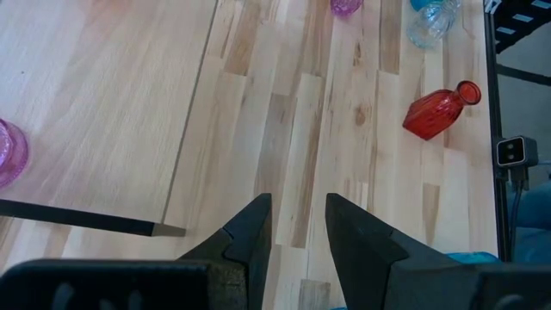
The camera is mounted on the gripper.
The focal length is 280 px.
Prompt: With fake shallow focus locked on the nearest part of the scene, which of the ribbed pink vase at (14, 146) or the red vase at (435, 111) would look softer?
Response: the red vase

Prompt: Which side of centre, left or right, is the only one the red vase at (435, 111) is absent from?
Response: left

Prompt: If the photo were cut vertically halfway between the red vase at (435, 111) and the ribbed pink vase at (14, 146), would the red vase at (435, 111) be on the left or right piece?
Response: right

